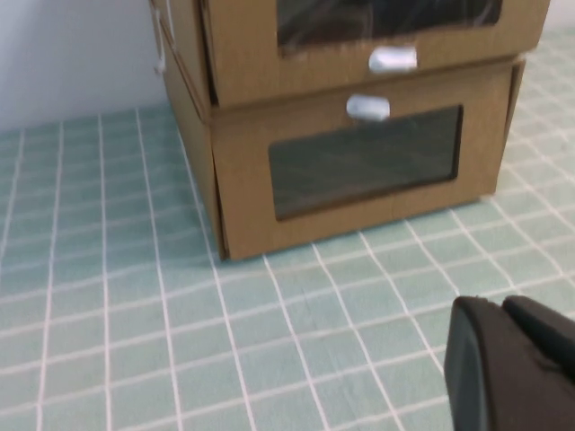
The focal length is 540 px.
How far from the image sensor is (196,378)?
1.313 feet

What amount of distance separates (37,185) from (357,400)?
1.380 feet

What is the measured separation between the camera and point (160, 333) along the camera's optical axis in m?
0.434

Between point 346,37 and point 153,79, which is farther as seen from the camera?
point 153,79

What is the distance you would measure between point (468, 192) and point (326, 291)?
18.1cm

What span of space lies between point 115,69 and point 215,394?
0.476 metres

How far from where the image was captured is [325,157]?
0.462 meters

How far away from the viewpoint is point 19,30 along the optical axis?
644mm

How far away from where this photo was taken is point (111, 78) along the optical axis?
708mm

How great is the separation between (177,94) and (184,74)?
112 millimetres

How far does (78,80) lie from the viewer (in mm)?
698

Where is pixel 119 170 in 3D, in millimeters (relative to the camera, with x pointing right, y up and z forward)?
(-183, 59, 615)

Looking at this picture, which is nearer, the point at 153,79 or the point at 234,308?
the point at 234,308

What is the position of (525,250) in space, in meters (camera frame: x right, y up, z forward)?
(0.217, -0.024, 0.490)

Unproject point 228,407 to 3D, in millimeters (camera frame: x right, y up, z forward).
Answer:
(-37, -129, 382)

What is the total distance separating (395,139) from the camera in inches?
18.72

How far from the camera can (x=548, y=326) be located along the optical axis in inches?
3.91

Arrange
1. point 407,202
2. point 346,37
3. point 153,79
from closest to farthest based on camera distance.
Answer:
point 346,37
point 407,202
point 153,79

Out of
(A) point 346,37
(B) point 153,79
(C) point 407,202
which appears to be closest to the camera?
(A) point 346,37

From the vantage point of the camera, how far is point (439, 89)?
1.486 ft

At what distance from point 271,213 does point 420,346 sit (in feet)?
0.531

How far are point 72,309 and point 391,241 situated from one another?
0.286 metres

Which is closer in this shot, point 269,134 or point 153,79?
point 269,134
